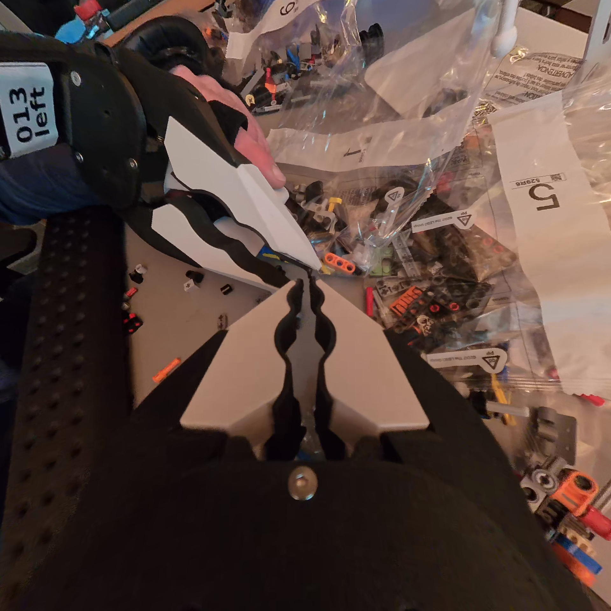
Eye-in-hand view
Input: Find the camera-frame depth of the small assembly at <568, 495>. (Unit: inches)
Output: 3.9 inches.
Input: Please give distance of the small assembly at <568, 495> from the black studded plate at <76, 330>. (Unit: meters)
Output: 0.332 meters.
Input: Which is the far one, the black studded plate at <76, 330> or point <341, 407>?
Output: The black studded plate at <76, 330>.
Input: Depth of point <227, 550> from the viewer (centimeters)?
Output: 4.1 centimeters.
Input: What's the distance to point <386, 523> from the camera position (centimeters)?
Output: 4.4 centimeters.
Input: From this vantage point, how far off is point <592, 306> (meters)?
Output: 0.119 meters.
